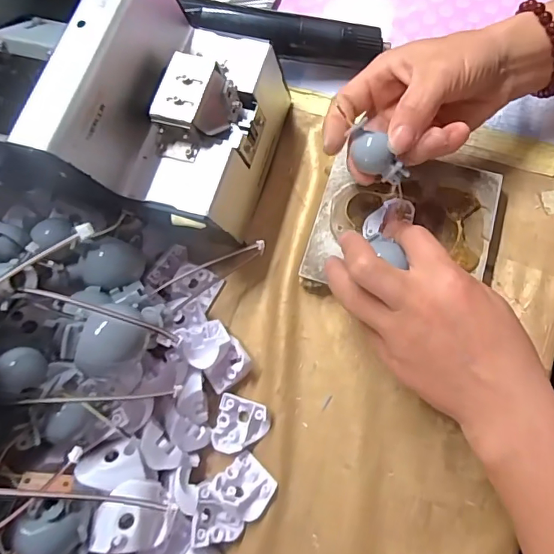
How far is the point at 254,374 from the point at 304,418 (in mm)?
44

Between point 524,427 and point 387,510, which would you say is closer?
point 524,427

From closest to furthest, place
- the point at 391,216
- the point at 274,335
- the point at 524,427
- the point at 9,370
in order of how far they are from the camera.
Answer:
the point at 524,427 < the point at 9,370 < the point at 391,216 < the point at 274,335

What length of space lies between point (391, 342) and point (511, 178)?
0.546 feet

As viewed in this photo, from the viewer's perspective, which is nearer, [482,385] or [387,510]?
[482,385]

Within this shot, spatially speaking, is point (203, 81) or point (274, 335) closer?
point (203, 81)

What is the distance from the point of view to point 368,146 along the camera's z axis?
0.252m

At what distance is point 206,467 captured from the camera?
1.132 feet

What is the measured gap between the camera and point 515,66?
0.849 feet

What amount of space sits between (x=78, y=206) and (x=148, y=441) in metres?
0.149

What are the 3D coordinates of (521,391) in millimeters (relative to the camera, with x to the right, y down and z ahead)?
(118, 54, 230)

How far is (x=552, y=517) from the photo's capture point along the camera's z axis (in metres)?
0.227

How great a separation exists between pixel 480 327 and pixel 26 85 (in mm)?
315

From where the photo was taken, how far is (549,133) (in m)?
0.322

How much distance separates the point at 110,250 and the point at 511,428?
0.244 meters

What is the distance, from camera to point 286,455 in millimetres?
332

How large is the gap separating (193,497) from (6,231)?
0.602 ft

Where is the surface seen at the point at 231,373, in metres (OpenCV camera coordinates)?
(-0.026, 0.058, 0.338)

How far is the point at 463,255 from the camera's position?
297 millimetres

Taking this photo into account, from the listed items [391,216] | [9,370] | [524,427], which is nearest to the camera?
[524,427]

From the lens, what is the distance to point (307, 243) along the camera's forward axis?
336 millimetres

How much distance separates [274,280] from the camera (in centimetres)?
35.3

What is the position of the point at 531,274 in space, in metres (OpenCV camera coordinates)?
(0.176, -0.001, 0.315)
